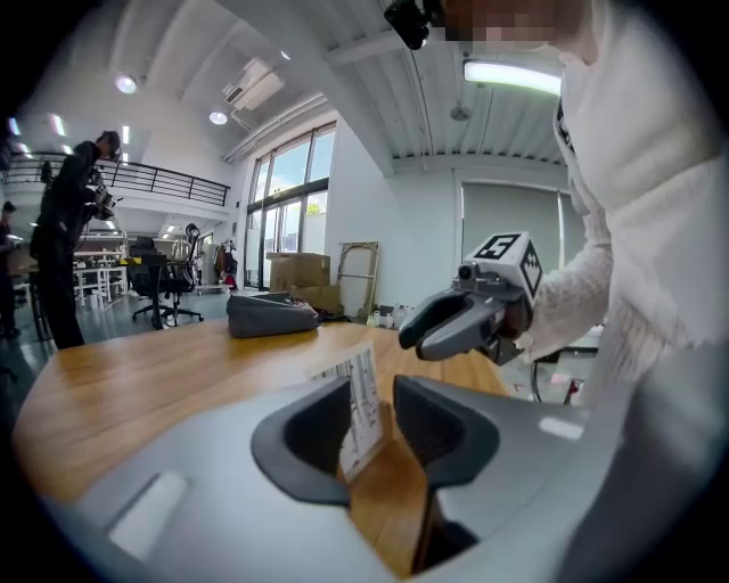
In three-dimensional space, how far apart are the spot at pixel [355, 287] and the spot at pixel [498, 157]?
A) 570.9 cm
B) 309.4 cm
B)
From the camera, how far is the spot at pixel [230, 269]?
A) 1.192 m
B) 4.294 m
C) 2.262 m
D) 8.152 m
B)
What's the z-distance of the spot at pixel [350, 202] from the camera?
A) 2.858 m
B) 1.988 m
A)
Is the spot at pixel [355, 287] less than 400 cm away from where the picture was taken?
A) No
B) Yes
B)
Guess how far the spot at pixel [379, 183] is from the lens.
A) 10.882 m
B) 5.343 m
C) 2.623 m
C)
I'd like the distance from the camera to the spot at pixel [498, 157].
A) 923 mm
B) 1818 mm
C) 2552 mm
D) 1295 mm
B)
